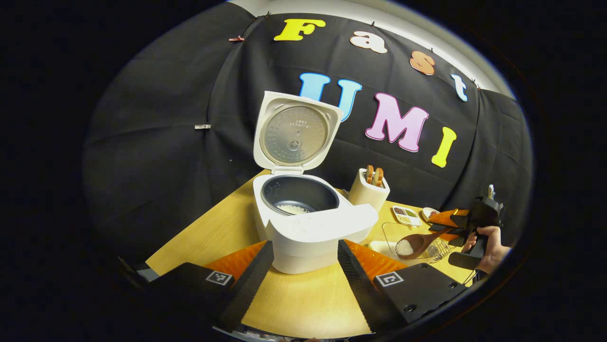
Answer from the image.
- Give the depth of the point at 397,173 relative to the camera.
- The depth is 732 mm.
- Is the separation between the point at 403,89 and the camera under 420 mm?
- No
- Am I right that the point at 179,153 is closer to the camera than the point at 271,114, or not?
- No
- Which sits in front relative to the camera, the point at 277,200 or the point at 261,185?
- The point at 261,185, I think.
